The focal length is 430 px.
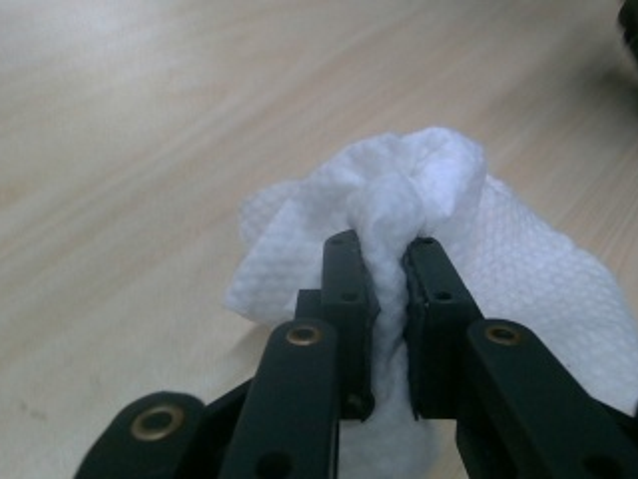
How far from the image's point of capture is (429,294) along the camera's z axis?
76mm

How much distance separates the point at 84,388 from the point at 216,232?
57mm

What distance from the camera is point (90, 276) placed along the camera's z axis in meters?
0.130

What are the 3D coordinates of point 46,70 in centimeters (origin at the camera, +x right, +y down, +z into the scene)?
(-10.4, -6.5, 16.9)

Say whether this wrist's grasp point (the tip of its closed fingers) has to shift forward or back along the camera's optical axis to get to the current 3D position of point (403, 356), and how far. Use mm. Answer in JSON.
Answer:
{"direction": "back", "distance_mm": 21}

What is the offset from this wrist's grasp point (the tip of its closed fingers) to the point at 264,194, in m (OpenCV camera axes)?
(-0.032, -0.020, 0.022)

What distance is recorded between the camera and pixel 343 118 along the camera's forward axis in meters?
0.172

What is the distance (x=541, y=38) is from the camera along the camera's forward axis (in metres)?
0.214

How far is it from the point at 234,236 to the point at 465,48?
0.148 metres

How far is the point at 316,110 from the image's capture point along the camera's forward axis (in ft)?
0.566

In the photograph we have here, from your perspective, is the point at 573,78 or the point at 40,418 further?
the point at 573,78

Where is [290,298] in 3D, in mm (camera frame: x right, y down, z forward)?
(-7, 14, 105)

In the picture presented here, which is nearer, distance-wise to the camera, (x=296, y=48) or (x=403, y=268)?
(x=403, y=268)

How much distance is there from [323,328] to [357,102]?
0.128m

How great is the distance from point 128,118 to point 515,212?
0.457 feet

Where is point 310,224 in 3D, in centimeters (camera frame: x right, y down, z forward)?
(-0.2, -0.4, 11.6)

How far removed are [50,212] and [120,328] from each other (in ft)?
0.155

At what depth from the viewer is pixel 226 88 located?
0.568 feet

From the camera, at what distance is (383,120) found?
0.571 feet

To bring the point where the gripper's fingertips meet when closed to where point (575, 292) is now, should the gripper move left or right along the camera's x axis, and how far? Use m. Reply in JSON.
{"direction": "right", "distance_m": 0.052}

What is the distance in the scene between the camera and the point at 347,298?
0.258 feet

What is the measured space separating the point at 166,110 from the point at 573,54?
0.196 metres

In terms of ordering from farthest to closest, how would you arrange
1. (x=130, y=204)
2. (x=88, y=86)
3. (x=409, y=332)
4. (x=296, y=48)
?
(x=296, y=48) → (x=88, y=86) → (x=130, y=204) → (x=409, y=332)

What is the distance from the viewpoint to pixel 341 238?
3.84 inches

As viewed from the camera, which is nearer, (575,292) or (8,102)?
(575,292)

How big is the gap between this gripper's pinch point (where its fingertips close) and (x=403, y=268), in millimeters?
19

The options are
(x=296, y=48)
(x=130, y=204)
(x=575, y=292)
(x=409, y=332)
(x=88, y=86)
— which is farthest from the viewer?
(x=296, y=48)
